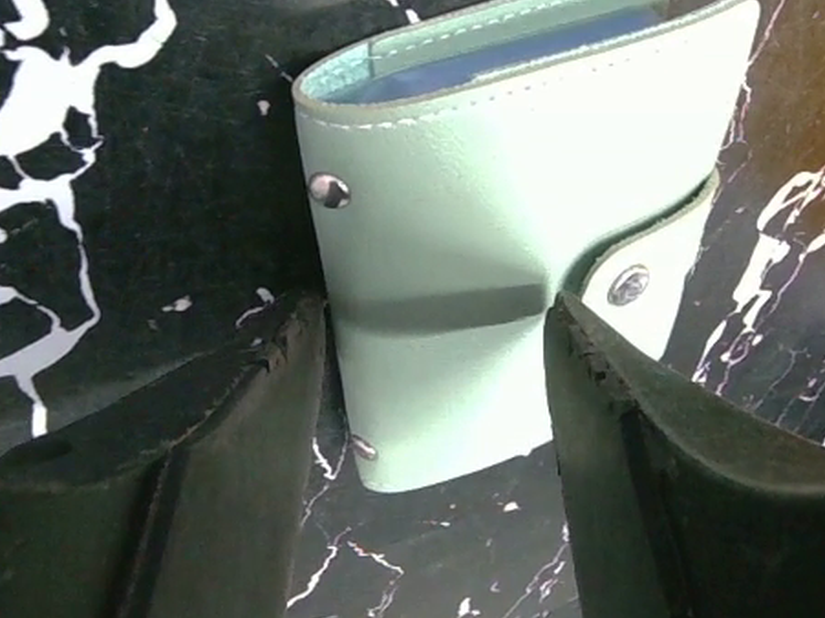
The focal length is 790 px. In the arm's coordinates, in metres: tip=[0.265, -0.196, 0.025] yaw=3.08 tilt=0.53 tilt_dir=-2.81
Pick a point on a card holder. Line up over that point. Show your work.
Card holder: pixel (511, 125)
Spot straight below the gripper: (428, 295)
Gap right in the picture: about 0.008 m
Gap up in the picture: about 0.042 m
Picture right, in the arm's axes = (cos(yaw), sin(yaw)) = (cos(3.08), sin(3.08)) = (-0.998, 0.062)
Picture up, in the arm's axes = (-sin(yaw), cos(yaw)) = (-0.062, -0.998)
Move = gap right * picture right + gap up * picture up = 0.008 * (-0.998, 0.062) + 0.042 * (-0.062, -0.998) = (-0.011, -0.041) m
Target = tip + move = (0.265, -0.196) + (-0.011, -0.041) = (0.254, -0.237) m
Distance to move = sqrt((-0.011)^2 + (-0.041)^2) = 0.042 m
Already lined up (within 0.02 m)? 0.042 >= 0.02, so no
